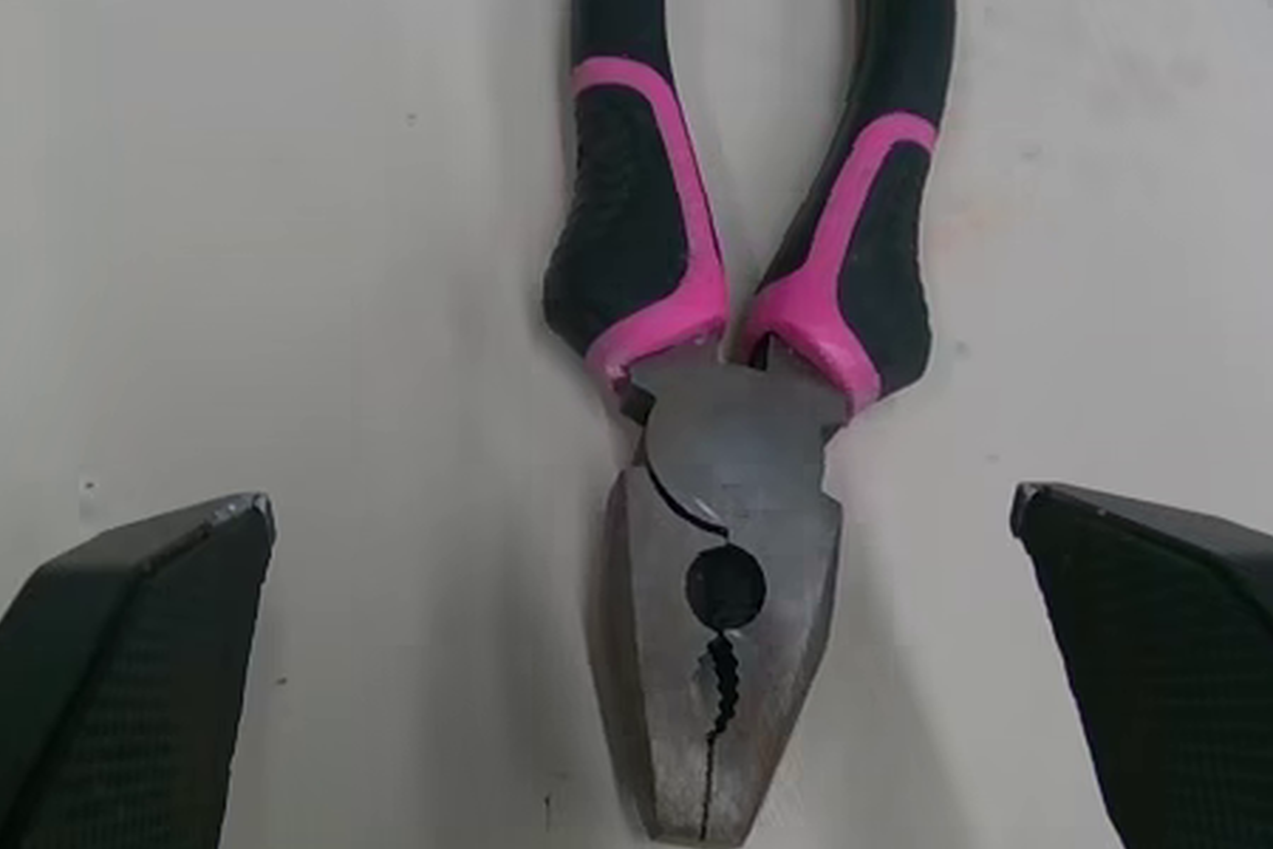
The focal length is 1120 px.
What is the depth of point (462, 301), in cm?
15.6
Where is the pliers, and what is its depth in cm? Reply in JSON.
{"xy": [722, 524], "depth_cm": 13.3}
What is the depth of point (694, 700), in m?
0.126
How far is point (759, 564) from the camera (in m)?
0.132
